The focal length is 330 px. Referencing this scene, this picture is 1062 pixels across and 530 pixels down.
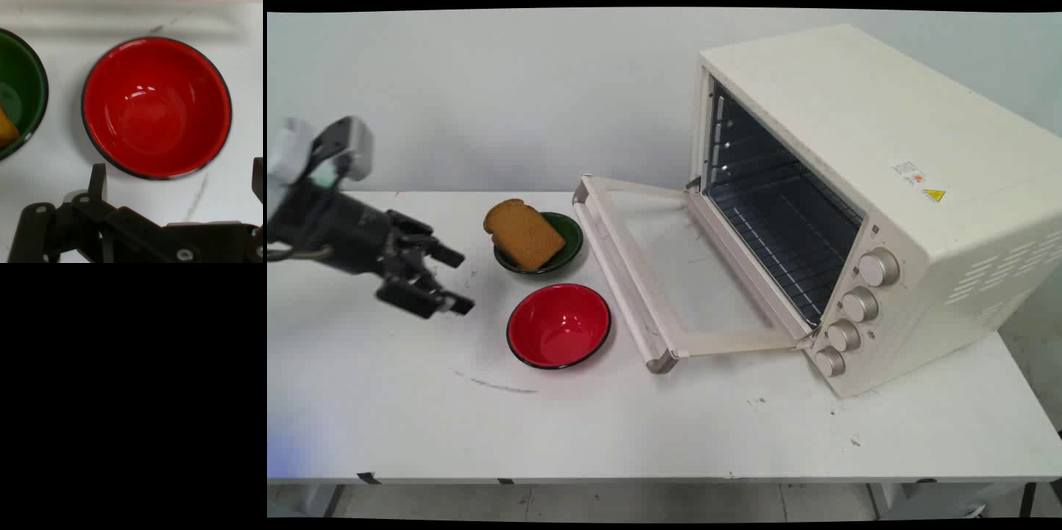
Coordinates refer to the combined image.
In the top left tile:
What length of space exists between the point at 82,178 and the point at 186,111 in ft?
0.447

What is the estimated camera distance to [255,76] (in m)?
0.411

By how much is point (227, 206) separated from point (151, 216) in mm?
84

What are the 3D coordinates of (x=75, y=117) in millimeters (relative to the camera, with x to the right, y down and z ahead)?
(-63, -16, 370)

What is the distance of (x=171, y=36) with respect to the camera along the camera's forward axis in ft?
1.355

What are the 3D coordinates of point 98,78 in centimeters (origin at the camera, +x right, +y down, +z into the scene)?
(-3.3, -5.4, 33.1)

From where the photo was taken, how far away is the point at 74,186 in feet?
1.140

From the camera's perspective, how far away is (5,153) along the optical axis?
30.8 centimetres

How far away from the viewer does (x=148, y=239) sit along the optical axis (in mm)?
102

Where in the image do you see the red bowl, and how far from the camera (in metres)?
(157,107), 0.377 metres

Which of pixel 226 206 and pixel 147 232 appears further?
pixel 226 206

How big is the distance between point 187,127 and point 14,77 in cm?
20.0

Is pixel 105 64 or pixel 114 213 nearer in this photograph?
pixel 114 213

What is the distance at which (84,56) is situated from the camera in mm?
392

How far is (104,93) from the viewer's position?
348 millimetres

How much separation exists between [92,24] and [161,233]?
34.7 centimetres

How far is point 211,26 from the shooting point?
0.423m
